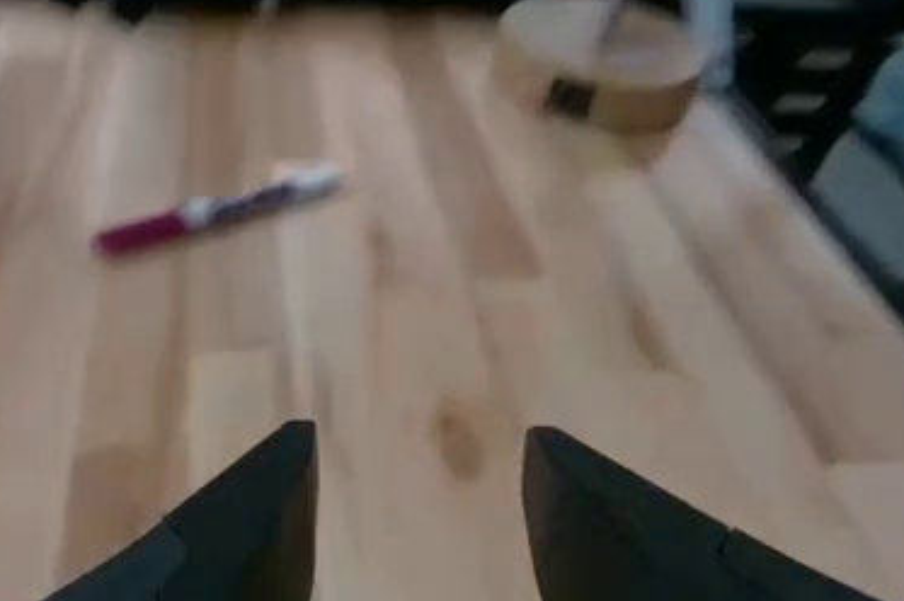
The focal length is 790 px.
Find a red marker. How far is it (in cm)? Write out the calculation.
Location: (306, 185)
Endpoints: (94, 244), (339, 175)
Span in the image = sqrt((339 - 94)**2 + (244 - 175)**2) = 255 px
Actual span ~ 13.7 cm
Depth = focal length * actual span / span in the image = 790 * 13.7 / 255 = 42.4 cm
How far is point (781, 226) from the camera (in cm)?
45.8
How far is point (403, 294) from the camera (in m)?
0.38
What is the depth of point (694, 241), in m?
0.44
